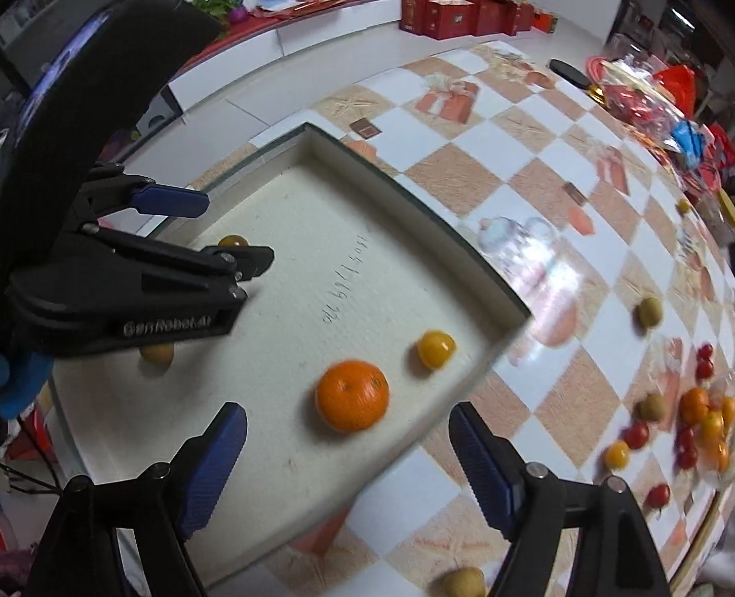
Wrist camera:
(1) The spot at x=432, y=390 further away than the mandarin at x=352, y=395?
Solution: Yes
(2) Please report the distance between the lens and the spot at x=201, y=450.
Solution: Roughly 7.5 centimeters.
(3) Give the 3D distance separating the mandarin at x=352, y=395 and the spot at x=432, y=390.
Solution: Close to 5.8 centimeters.
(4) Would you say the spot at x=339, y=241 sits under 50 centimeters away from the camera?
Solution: Yes
